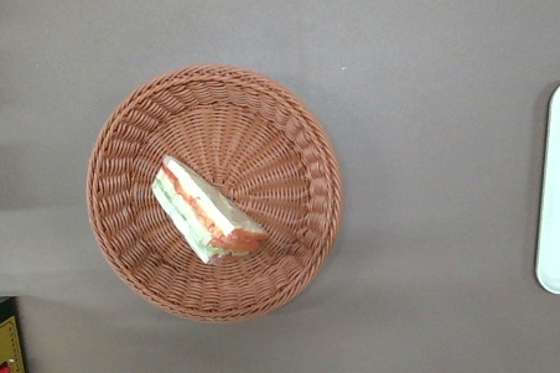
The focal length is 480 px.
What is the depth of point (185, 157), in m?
0.579
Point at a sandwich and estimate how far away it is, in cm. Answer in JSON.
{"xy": [219, 231], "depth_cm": 48.9}
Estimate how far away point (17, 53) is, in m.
0.572
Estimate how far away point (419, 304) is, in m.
0.622
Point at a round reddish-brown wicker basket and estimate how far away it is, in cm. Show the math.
Pixel: (239, 128)
Opposite edges: (214, 66), (214, 320)
Apparent size = 320 - 66 = 254 px
True size: about 29.2 cm
Depth = focal length * true size / apparent size = 480 * 29.2 / 254 = 55.2 cm
